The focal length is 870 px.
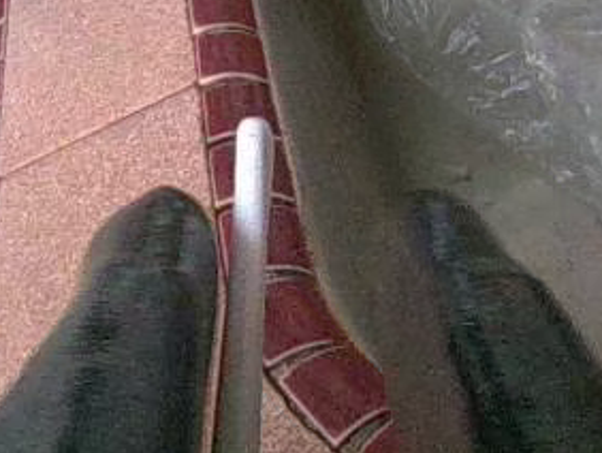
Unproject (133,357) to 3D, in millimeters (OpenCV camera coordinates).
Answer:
(-13, 10, 67)

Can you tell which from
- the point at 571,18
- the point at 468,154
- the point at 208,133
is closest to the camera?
the point at 208,133

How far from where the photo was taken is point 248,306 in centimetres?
10.2

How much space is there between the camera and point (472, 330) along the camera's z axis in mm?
72

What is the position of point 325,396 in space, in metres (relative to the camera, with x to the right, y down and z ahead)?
(0.004, 0.030, 0.157)

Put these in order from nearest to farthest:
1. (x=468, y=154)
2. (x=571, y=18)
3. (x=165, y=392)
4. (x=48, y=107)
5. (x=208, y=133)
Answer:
(x=165, y=392), (x=208, y=133), (x=48, y=107), (x=571, y=18), (x=468, y=154)

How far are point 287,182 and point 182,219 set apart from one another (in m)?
0.10

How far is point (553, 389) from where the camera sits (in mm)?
67

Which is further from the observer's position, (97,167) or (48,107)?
(48,107)

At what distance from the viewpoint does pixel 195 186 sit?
19.5 cm

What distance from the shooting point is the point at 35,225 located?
0.21 metres

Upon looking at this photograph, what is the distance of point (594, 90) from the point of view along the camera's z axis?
0.32 metres

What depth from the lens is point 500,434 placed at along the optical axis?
6.4 cm

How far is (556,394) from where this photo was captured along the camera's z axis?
0.07 meters

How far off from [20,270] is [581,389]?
16.6 cm

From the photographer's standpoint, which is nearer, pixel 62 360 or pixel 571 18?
pixel 62 360

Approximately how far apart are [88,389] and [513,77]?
11.60 inches

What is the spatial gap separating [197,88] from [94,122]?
3.1 centimetres

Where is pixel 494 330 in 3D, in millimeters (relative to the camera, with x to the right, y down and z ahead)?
(16, 8, 72)

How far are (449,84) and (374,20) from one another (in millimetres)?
43

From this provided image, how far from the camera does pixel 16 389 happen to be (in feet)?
0.22

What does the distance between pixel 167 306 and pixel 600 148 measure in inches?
11.06

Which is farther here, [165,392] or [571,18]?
[571,18]
